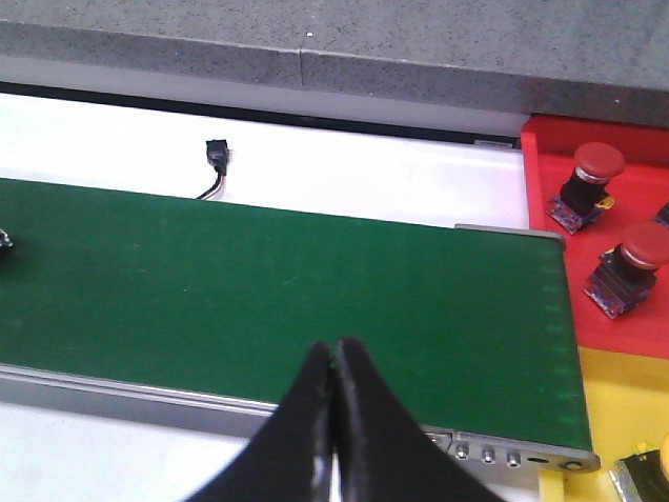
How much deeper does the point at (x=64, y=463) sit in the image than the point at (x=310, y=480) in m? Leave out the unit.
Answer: 0.285
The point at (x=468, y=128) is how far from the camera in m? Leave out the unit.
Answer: 0.533
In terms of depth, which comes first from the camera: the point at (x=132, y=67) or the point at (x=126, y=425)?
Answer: point at (x=126, y=425)
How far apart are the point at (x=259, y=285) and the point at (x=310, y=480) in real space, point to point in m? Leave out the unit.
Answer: 0.290
